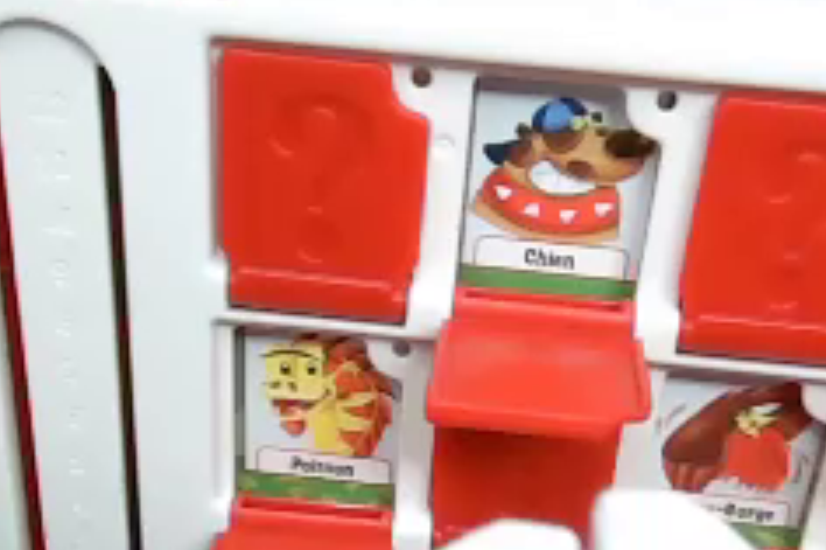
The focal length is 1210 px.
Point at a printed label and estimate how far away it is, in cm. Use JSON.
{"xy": [561, 159], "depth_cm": 16.7}
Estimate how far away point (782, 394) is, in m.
0.181
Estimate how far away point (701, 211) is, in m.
0.161
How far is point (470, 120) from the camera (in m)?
0.161
